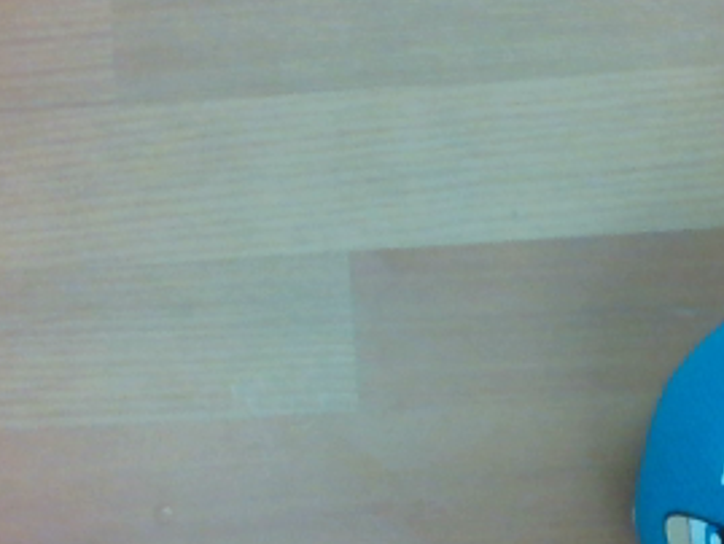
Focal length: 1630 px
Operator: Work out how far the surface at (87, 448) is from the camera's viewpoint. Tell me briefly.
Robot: The surface at (87, 448) has a depth from the camera of 45.8 cm.
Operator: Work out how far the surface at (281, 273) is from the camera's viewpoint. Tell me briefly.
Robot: The surface at (281, 273) has a depth from the camera of 45.3 cm.
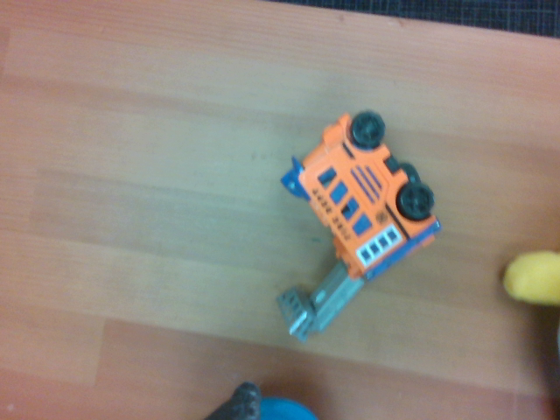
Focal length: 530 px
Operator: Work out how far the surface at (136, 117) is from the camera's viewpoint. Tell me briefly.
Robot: The surface at (136, 117) has a depth from the camera of 35.8 cm.
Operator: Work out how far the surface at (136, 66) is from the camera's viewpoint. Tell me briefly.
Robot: The surface at (136, 66) has a depth from the camera of 35.8 cm.
